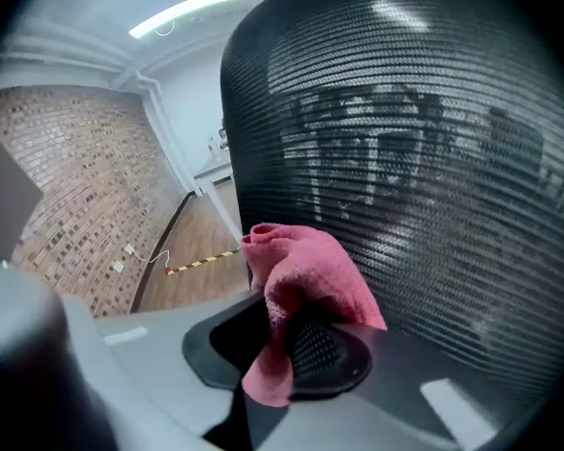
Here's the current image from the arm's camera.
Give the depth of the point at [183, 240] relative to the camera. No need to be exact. 161 centimeters.
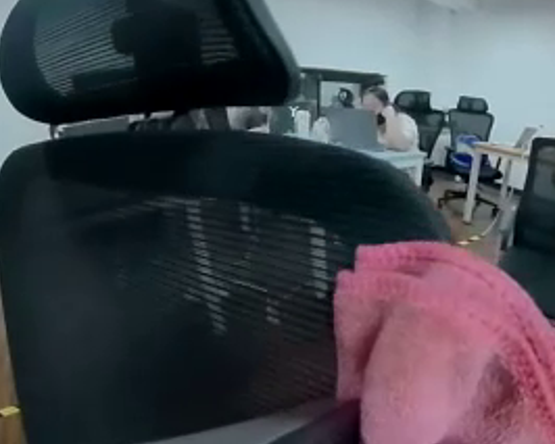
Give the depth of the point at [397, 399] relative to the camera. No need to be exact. 8 centimeters.
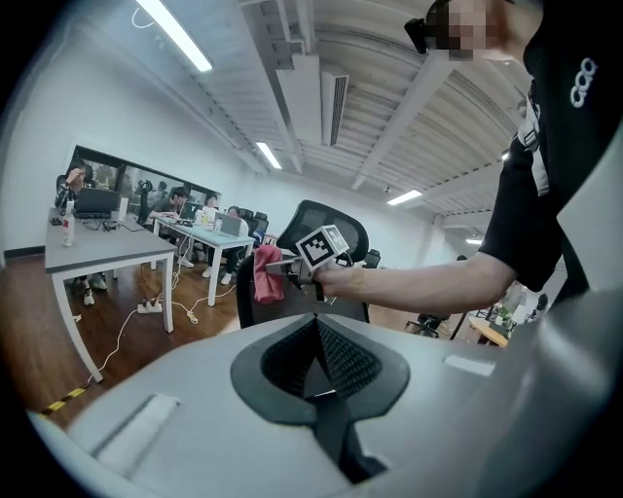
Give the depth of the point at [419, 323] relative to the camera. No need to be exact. 212 centimeters.
